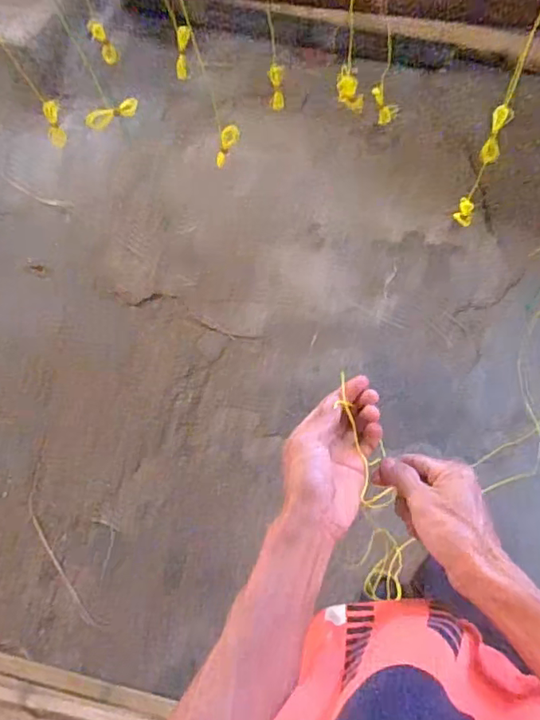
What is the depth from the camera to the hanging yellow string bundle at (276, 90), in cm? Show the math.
Edges: (275, 62), (276, 111)
Actual span parallel to the image plane ~ 8.4 cm
Span in the image = sqrt((276 - 275)**2 + (111 - 62)**2) = 49 px
Focal length ~ 530 px
Depth = focal length * actual span / span in the image = 530 * 8.4 / 49 = 90.9 cm
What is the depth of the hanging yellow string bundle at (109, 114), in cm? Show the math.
Edges: (85, 123), (138, 104)
Actual span parallel to the image plane ~ 8.8 cm
Span in the image = sqrt((138 - 85)**2 + (123 - 104)**2) = 56 px
Depth = focal length * actual span / span in the image = 530 * 8.8 / 56 = 83.3 cm
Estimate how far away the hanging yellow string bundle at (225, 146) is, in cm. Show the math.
Edges: (236, 125), (216, 165)
Actual span parallel to the image plane ~ 6.7 cm
Span in the image = sqrt((236 - 216)**2 + (165 - 125)**2) = 45 px
Depth = focal length * actual span / span in the image = 530 * 6.7 / 45 = 78.9 cm
